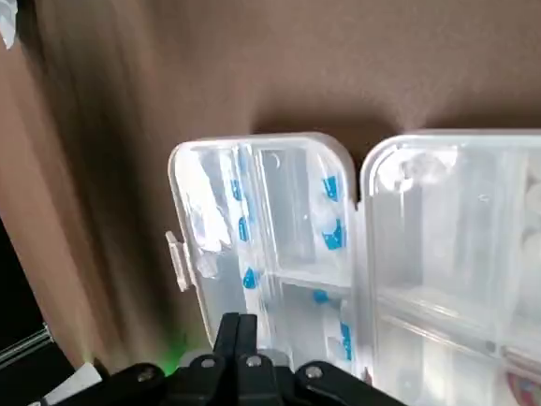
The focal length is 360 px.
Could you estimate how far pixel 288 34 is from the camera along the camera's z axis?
0.423ft

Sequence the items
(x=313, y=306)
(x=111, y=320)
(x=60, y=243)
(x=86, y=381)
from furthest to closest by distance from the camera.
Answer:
(x=86, y=381), (x=60, y=243), (x=111, y=320), (x=313, y=306)

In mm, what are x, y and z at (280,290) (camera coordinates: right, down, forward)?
(4, 40, 164)

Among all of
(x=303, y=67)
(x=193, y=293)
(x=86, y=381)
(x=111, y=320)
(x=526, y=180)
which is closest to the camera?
(x=526, y=180)

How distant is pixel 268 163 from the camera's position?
5.71 inches

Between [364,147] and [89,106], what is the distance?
236mm

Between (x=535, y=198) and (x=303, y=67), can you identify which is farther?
(x=303, y=67)

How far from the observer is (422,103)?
0.105m

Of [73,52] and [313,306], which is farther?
[73,52]

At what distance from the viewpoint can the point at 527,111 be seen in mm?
89

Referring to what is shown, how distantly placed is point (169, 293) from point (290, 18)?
0.762ft

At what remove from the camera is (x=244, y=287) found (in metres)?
0.178

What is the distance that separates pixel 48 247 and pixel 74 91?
1.409 ft

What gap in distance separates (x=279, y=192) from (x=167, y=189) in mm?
110

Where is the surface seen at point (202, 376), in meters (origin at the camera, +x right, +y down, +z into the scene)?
(-0.019, 0.049, 0.101)

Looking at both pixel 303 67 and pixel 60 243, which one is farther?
pixel 60 243

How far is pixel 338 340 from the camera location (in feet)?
0.496

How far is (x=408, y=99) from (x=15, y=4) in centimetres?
33.7

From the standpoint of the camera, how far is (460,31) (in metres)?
0.093

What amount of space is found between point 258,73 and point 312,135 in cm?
3.7

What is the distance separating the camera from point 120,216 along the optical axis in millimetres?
309

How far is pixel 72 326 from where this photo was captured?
72.1 cm

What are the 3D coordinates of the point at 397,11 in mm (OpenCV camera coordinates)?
(35, -54, 102)
